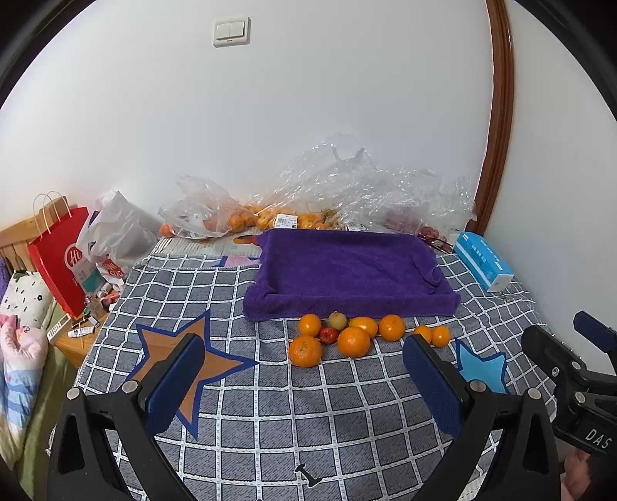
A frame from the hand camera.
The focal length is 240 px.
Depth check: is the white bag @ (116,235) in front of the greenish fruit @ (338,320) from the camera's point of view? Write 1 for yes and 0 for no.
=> 0
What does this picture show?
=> Black robot arms reach over a bed with a grey checked cover, where a purple towel and several fruits are laid out, with plastic bags of fruit along the wall behind.
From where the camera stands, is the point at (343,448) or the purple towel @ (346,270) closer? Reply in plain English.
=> The point at (343,448).
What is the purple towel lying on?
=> The grey checked bed cover.
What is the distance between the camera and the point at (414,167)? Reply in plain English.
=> 0.580 meters or so.
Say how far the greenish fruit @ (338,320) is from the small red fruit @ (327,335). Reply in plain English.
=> Somewhere around 0.028 meters.
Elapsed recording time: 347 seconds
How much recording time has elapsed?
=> The elapsed recording time is 347 seconds.
